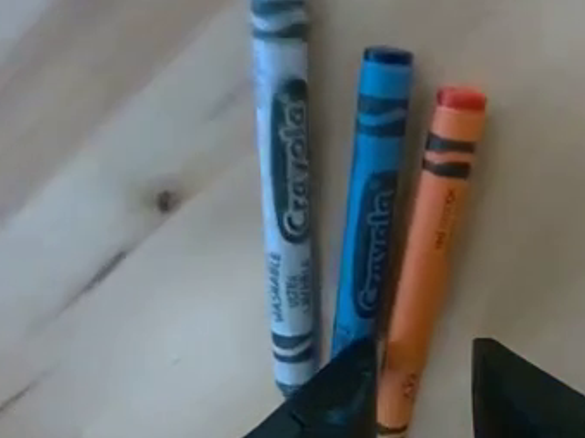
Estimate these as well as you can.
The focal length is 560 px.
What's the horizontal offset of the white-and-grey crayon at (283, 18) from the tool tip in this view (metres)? Left: 0.025 metres.
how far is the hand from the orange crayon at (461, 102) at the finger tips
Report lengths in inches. Around 2.0 inches.
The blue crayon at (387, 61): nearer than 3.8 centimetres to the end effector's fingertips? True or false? False.
